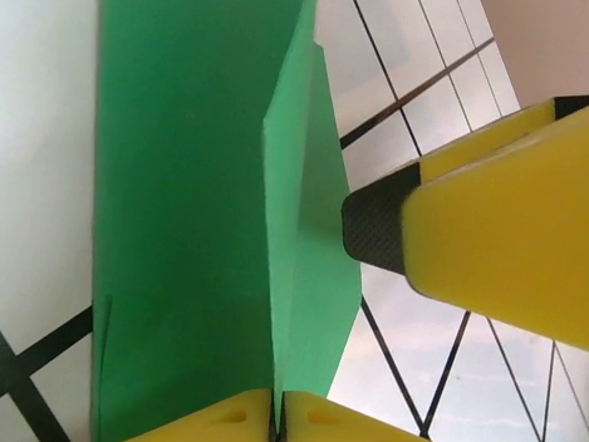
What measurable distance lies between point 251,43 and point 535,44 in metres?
0.466

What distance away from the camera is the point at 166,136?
0.369 ft

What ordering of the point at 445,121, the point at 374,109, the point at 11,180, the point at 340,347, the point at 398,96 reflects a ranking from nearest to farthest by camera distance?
the point at 11,180 < the point at 340,347 < the point at 374,109 < the point at 398,96 < the point at 445,121

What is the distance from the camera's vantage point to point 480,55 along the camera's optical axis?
1.314 ft

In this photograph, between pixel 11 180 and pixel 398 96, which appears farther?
pixel 398 96

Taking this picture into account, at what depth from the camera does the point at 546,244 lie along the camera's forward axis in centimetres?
6.2

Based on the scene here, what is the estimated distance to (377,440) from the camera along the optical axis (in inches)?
2.79

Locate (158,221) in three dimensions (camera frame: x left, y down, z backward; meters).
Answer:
(0.029, 0.000, -0.105)

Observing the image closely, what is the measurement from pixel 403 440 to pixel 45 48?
0.309 ft

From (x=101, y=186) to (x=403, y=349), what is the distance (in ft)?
0.401

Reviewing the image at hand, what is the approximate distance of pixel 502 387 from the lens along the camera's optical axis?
24.6 centimetres

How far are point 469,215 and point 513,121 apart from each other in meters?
0.070

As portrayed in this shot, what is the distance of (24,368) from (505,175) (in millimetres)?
77

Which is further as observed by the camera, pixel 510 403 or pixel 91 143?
pixel 510 403

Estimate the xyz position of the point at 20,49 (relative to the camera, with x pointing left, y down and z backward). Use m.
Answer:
(0.051, -0.032, -0.090)

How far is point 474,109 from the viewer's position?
1.114 feet

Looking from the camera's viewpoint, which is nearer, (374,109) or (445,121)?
(374,109)

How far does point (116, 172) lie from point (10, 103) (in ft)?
0.075

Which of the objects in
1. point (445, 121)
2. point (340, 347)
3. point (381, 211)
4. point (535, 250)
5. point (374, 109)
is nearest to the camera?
point (535, 250)

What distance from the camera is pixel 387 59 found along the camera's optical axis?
0.237 meters

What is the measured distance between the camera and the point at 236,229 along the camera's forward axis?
0.119m

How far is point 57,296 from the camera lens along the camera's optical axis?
0.084 metres

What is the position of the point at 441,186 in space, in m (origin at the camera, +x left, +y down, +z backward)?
(-0.020, -0.005, -0.070)
